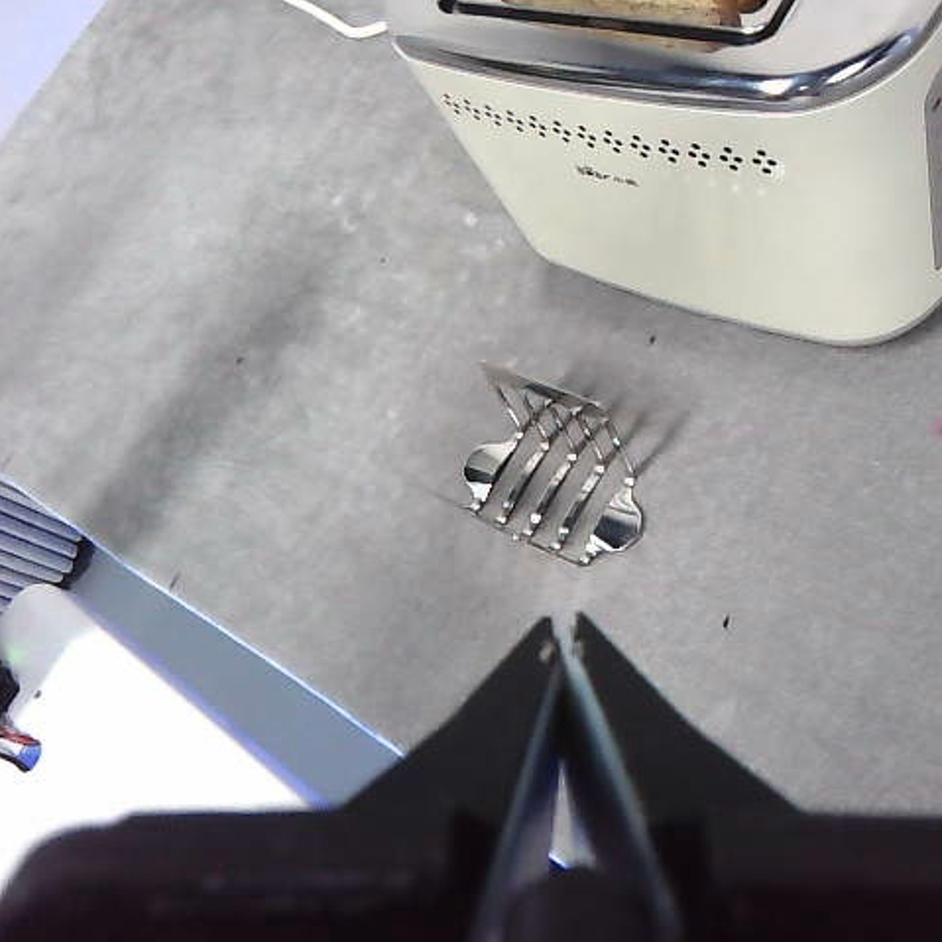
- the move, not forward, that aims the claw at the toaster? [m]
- 0.074 m right, then 0.058 m up.
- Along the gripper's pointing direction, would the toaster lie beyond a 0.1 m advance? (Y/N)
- Y.
